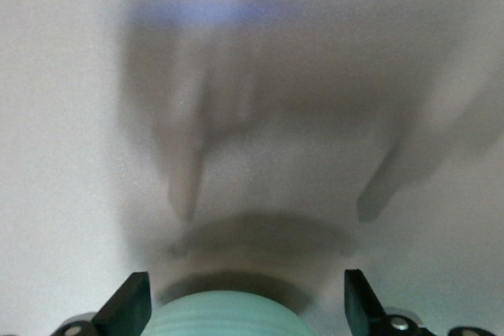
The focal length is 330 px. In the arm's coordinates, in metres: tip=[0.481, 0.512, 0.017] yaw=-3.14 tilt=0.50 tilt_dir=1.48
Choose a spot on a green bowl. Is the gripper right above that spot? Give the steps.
Green bowl: at (234, 327)
Where the gripper would land: (252, 244)
Gap right in the image ~ -0.005 m
Gap up in the image ~ -0.011 m
Image right, in the arm's axes = (cos(yaw), sin(yaw)) = (cos(-3.14), sin(-3.14)) = (-1.000, -0.002)
Image up, in the arm's axes = (-sin(yaw), cos(yaw)) = (0.002, -1.000)
Move = gap right * image right + gap up * image up = -0.005 * (-1.000, -0.002) + (-0.011) * (0.002, -1.000) = (0.005, 0.011) m
Goal = tip + move = (0.481, 0.512) + (0.005, 0.011) = (0.486, 0.523) m
Distance to move = sqrt(0.005**2 + 0.011**2) = 0.012 m
Lined up (within 0.02 m)? 0.012 < 0.02, so yes
